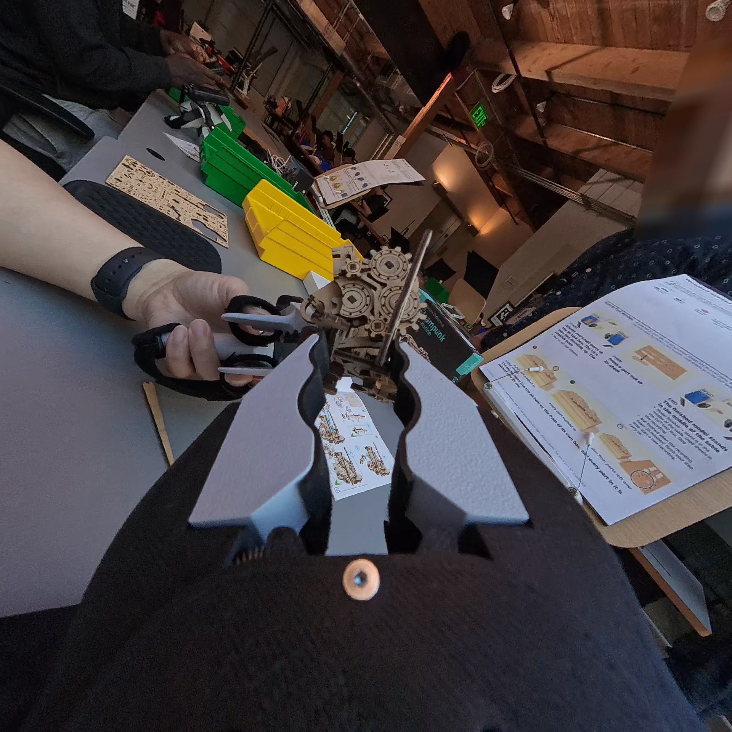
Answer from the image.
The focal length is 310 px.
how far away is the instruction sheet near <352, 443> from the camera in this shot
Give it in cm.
40.1
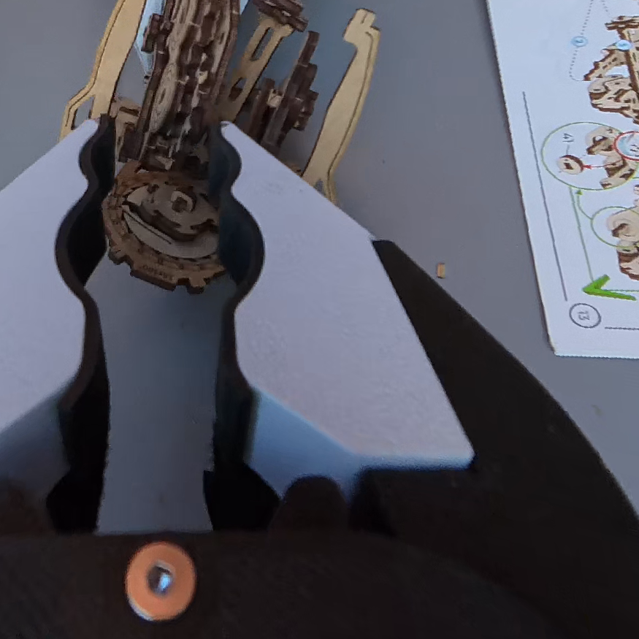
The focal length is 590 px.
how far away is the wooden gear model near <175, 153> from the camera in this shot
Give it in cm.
14.1
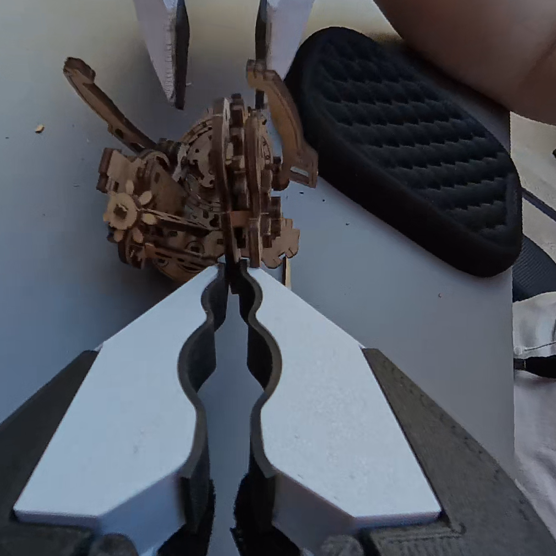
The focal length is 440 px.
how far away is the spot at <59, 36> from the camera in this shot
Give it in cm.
20.1
